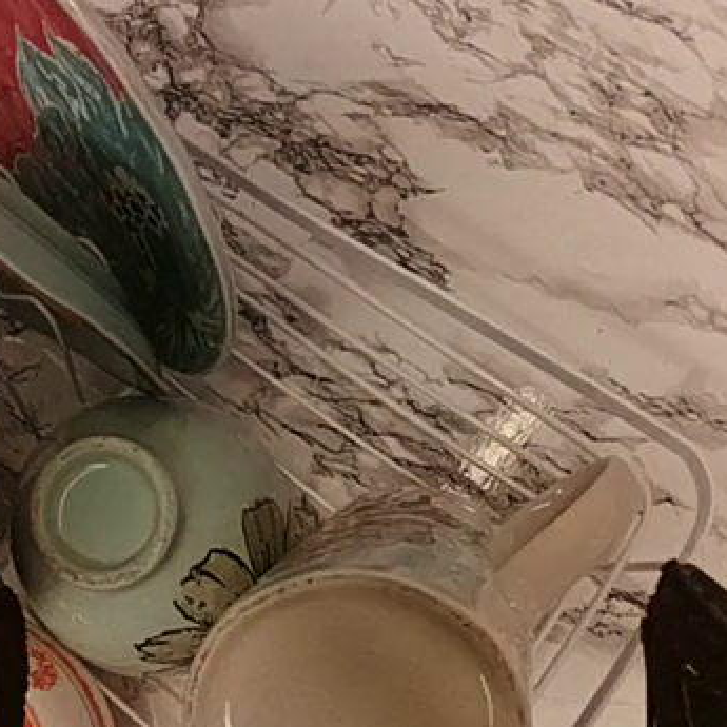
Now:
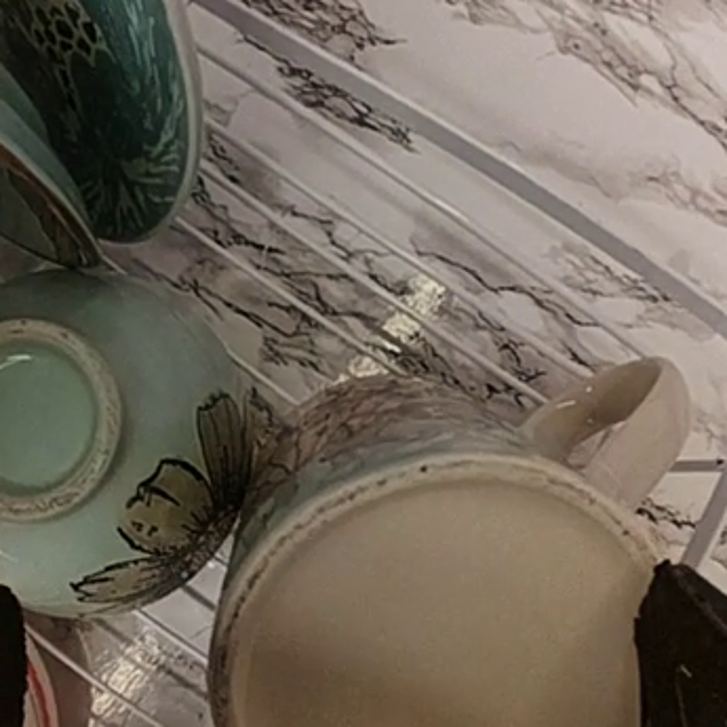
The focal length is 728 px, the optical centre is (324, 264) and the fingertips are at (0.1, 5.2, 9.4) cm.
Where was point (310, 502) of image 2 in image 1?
[274, 585]
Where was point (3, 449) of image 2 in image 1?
[84, 534]
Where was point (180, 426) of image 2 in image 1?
[227, 524]
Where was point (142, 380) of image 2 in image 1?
[196, 486]
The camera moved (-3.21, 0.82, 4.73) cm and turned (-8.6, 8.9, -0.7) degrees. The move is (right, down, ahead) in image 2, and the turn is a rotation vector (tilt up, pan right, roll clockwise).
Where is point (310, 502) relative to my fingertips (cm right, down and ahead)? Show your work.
Same point in image 1: (274, 585)
Lens distortion: large, but it has little effect on this depth
Without the rotation = (274, 585) rotated by (8.6, -8.9, 0.7) degrees = (161, 466)
Disparity in x = 161 - 310 = -149 px
Pixels from centre = 161 - 324 = -163 px
Depth = (focal length * move right - pixels from centre * move ahead) / disparity = (728 * (-3.21) - (-163) * 4.73) / (-149) = (-2336.88 - (-770.99)) / (-149) = -1565.89 / (-149) = 10.5 cm
Right of the camera ≈ -0.2 cm
Down from the camera ≈ 3.6 cm
Offset = (right, down, depth) - fingertips = (-0.2, 3.6, 10.5) - (0.1, 5.2, 9.4) = (-0.3, -1.6, 1.1) cm
If I closed now, would that point be between the fingertips? no
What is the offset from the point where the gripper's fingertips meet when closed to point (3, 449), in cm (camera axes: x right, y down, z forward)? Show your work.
Same point in image 1: (84, 534)
Lens distortion: too large to triangulate
Estimated depth ≈ 17.1 cm
Right of the camera ≈ -8.3 cm
Down from the camera ≈ 4.8 cm
Offset = (right, down, depth) - fingertips = (-8.3, 4.8, 17.1) - (0.1, 5.2, 9.4) = (-8.4, -0.4, 7.7) cm
If I closed now, would that point be between the fingertips? no
